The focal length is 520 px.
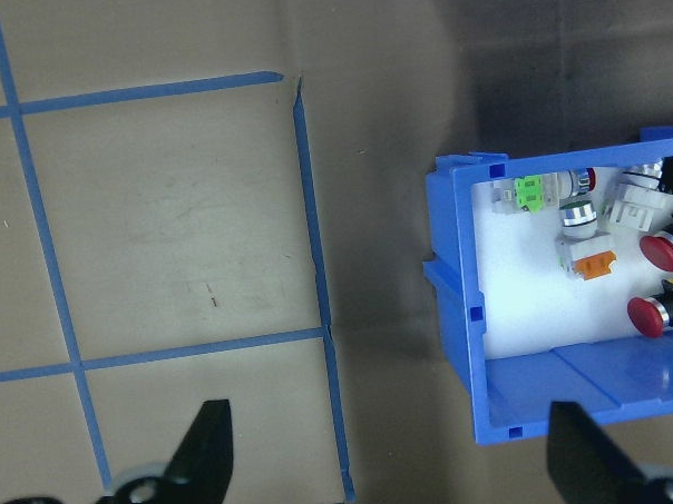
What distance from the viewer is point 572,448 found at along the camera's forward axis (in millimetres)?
124

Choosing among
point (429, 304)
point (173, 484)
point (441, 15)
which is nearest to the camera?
point (173, 484)

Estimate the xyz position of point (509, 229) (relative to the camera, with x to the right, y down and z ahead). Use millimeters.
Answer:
(154, -20, 458)

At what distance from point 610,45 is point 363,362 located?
0.363 metres

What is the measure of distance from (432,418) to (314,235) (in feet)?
0.730

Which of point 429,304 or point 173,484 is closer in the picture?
point 173,484

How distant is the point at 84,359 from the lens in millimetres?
490

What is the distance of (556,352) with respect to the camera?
0.474 meters

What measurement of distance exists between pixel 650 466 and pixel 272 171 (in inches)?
19.55

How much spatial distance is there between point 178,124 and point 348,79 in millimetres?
152

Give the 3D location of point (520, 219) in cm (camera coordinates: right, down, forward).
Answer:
(16.3, -2.9, 45.6)

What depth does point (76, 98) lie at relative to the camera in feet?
1.436

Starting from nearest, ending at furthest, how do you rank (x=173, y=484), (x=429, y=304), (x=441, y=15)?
(x=173, y=484), (x=441, y=15), (x=429, y=304)

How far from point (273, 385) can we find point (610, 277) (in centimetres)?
33.1

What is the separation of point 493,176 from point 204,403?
348mm

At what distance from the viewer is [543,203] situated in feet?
1.375

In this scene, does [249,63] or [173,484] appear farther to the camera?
[249,63]

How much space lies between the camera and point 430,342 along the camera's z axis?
50.2 cm

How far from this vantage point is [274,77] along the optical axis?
44.1 cm

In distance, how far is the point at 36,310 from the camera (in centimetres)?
47.7

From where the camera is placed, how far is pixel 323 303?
0.488m

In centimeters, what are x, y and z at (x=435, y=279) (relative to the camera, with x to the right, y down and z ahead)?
(8.6, 2.4, 45.0)
